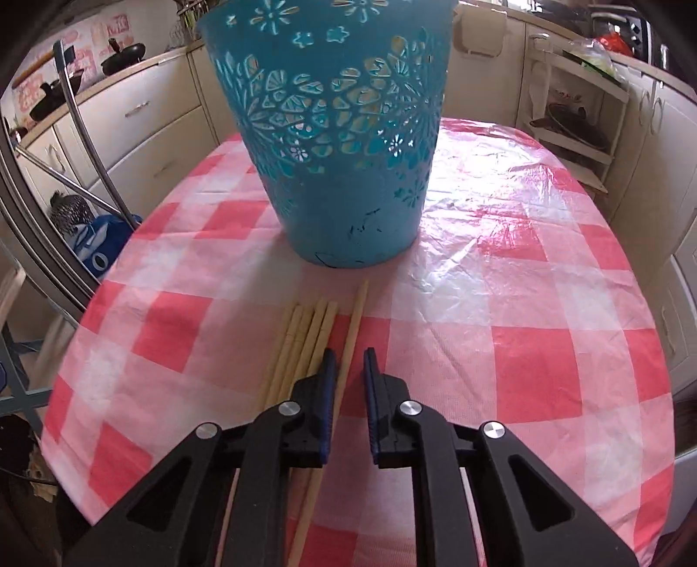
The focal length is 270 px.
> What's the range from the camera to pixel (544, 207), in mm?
Depth: 190 mm.
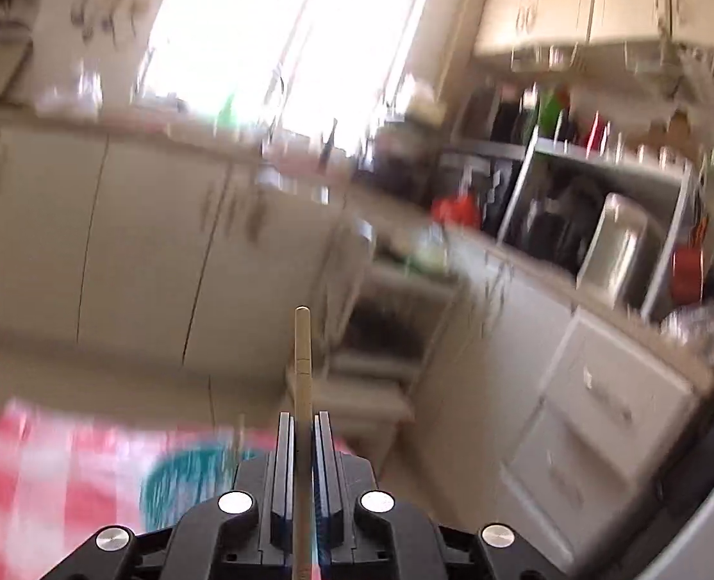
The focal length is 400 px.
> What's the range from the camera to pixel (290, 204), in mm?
Depth: 1028 mm.
